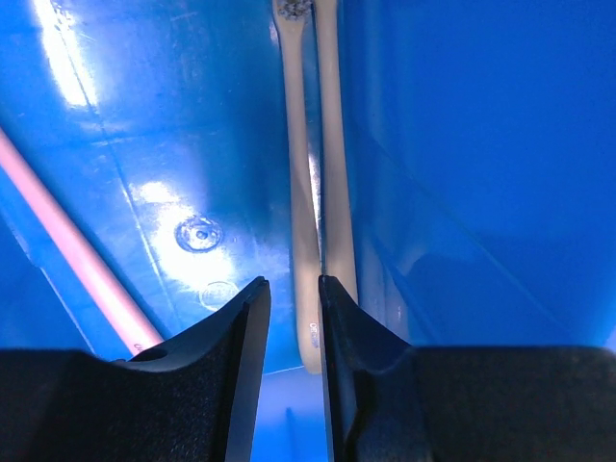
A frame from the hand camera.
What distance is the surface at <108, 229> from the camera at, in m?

0.14 m.

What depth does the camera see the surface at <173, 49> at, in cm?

11 cm, roughly.

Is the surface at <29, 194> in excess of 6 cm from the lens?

yes

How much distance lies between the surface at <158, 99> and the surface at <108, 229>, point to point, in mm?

My estimate is 53 mm.

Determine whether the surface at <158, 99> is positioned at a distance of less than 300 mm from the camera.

yes

